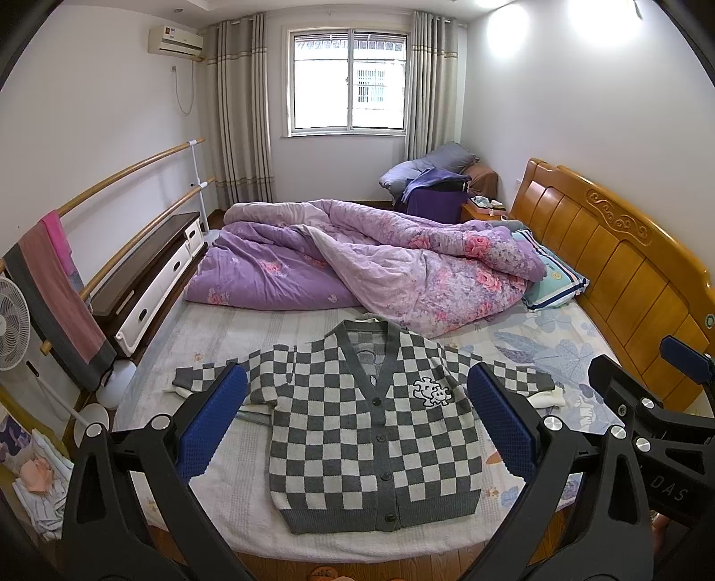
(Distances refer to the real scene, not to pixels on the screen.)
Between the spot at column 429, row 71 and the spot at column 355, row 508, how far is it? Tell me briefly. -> About 3607 mm apart.
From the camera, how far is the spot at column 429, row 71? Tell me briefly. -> Roughly 2313 mm.
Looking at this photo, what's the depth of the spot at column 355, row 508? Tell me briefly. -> Around 495 mm.
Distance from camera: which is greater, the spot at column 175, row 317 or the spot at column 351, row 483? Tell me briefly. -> The spot at column 175, row 317 is the farther one.
